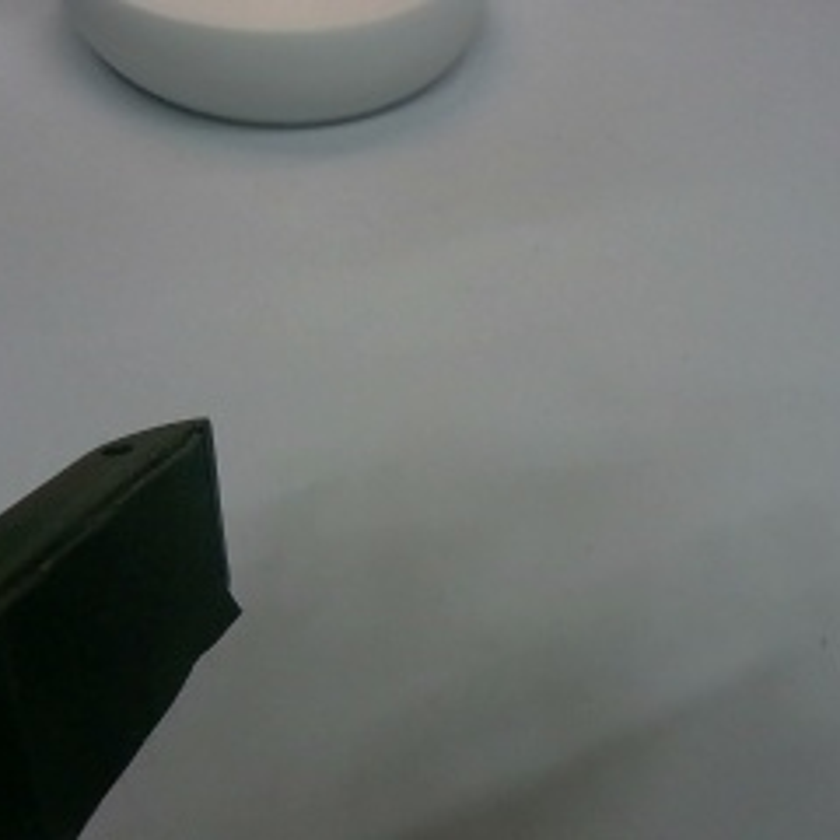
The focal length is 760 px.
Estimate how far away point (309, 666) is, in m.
0.132
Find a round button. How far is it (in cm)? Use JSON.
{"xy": [243, 61], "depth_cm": 19.0}
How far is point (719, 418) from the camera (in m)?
0.172
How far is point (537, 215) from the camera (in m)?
0.202
